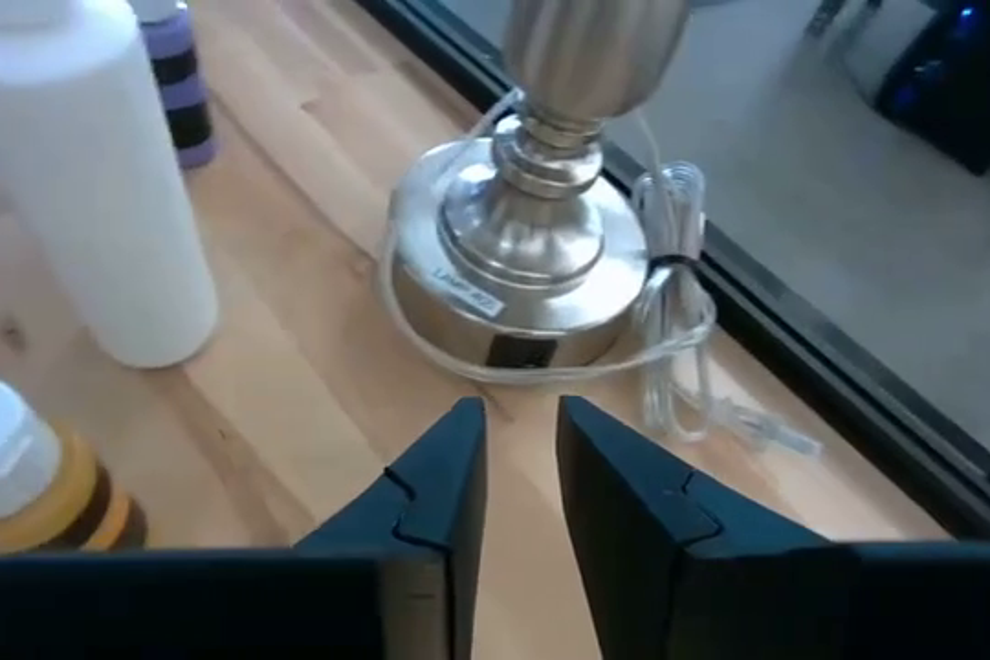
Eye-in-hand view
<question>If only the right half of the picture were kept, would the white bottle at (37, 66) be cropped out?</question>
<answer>yes</answer>
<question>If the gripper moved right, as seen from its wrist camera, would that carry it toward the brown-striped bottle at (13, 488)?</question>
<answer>no</answer>
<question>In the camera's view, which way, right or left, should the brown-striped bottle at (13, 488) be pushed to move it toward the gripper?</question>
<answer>right</answer>
